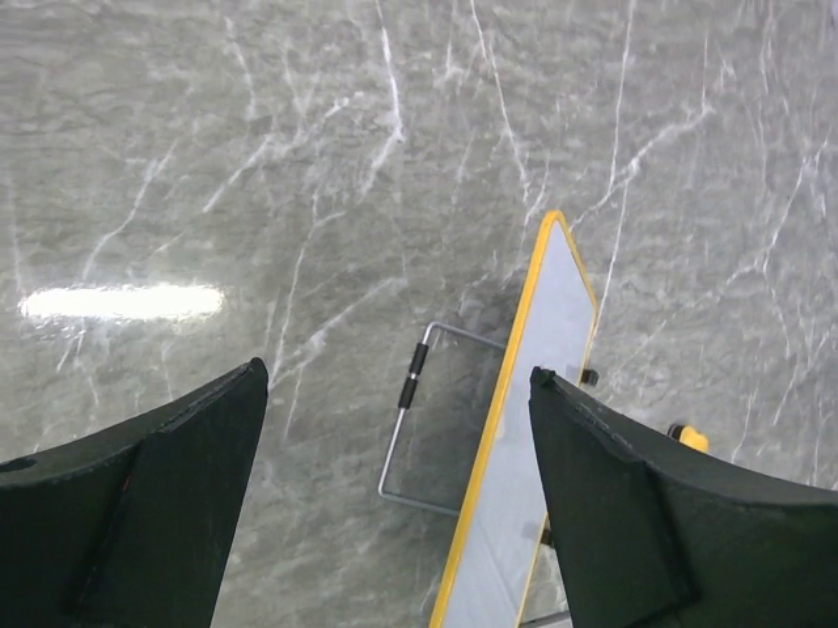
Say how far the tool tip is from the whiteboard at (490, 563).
22 cm.
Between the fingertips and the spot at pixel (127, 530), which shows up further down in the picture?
The spot at pixel (127, 530).
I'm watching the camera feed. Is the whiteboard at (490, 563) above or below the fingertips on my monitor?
Below.
